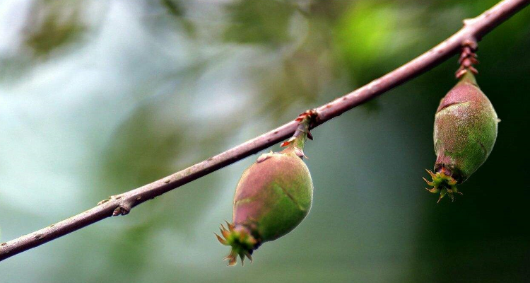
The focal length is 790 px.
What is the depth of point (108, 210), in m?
0.206
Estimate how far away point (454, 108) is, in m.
0.210
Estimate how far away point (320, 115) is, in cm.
21.2
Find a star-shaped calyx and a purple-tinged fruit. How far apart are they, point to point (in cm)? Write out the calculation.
Star-shaped calyx: pixel (442, 185), depth ≈ 20.4 cm
Purple-tinged fruit: pixel (270, 197), depth ≈ 18.5 cm
Offset across the image ≈ 4.5 cm
Depth offset = 20.4 − 18.5 = 1.9 cm
Total distance = √(offset across the image² + depth offset²) = √(4.5² + 1.9²) = 4.9 cm
